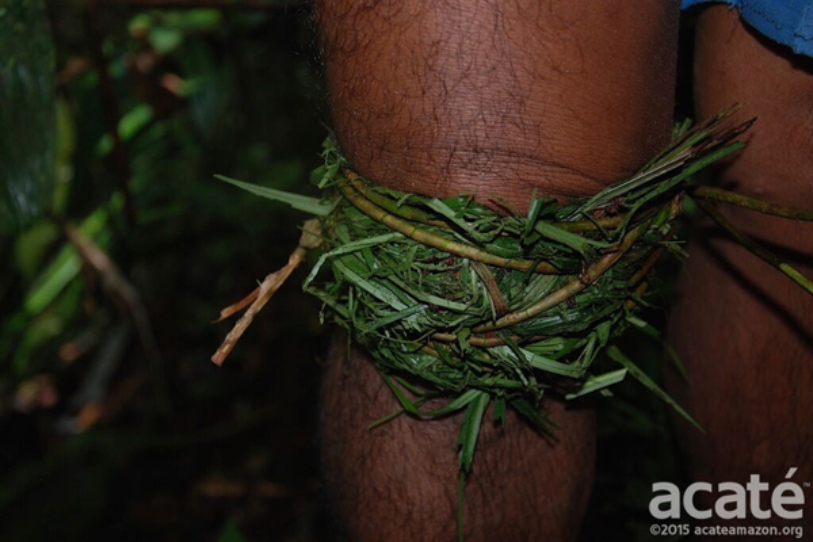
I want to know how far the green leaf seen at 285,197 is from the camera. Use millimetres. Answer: 523 millimetres
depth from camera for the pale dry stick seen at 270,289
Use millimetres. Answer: 516 millimetres
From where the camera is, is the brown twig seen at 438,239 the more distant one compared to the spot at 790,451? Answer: No
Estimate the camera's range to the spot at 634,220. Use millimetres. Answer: 478 millimetres
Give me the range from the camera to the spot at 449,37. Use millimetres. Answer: 457 millimetres
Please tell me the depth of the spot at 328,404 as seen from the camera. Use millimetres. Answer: 548 millimetres
